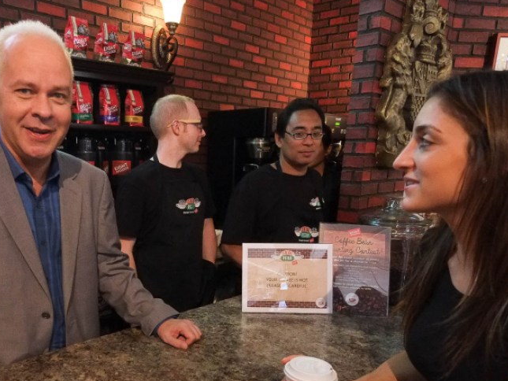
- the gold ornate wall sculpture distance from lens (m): 2.26
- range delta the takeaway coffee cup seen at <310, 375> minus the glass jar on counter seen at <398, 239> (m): -0.64
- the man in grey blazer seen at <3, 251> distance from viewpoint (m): 1.08
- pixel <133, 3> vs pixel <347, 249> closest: pixel <347, 249>
